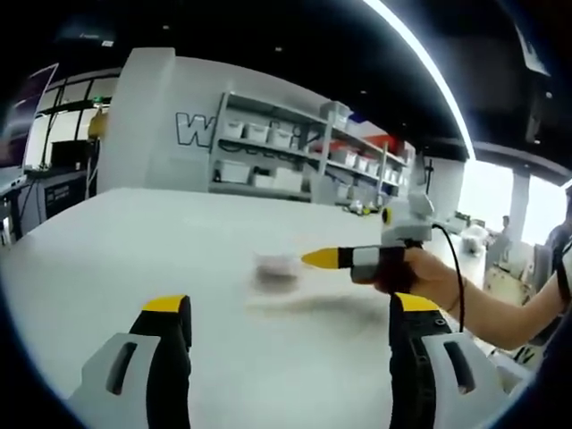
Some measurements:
(1) closest to cam between the table at x=133, y=241 and the point at x=222, y=334?
Solution: The point at x=222, y=334
(2) Check whether the distance from the camera to the bag at x=276, y=266 is below 6.3 inches. Return a boolean.
Solution: False
(3) is the point at x=285, y=172 more distant from the lens than the point at x=315, y=302
Return a boolean.
Solution: True
(4) How far does the bag at x=276, y=266 sit from the table at x=133, y=241?
Solution: 12.2 inches
